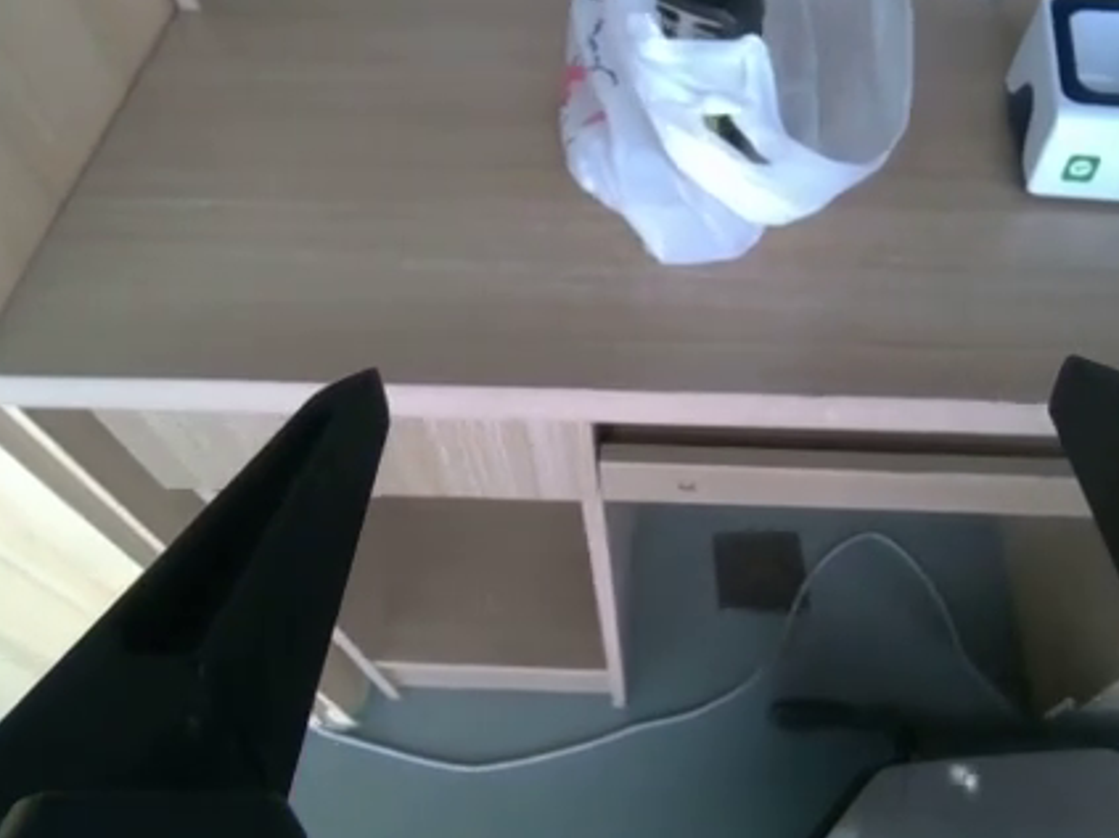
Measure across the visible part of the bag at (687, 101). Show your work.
Real size: about 19.7 cm
Opposite edges: (564, 101), (908, 101)
Size in pixels = 908 - 564 = 344 px
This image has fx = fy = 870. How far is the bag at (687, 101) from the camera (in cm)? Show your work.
Depth = focal length * real size / size in pixels = 870 * 19.7 / 344 = 49.8 cm
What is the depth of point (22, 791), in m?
0.068
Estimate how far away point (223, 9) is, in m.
0.615
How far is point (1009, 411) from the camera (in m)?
0.434
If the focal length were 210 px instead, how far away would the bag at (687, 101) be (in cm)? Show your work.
Depth = focal length * real size / size in pixels = 210 * 19.7 / 344 = 12.0 cm
